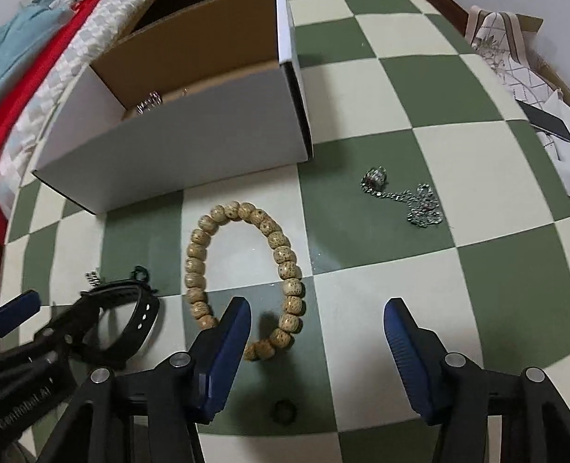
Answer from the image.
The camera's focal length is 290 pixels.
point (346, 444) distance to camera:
10.9 centimeters
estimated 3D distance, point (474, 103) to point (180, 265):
22.6 centimeters
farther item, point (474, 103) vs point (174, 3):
point (174, 3)
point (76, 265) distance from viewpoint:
18.7 centimeters
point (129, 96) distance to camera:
22.5 centimeters
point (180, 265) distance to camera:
16.3 centimeters
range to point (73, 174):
14.5 centimeters
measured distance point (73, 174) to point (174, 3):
211.0 centimeters
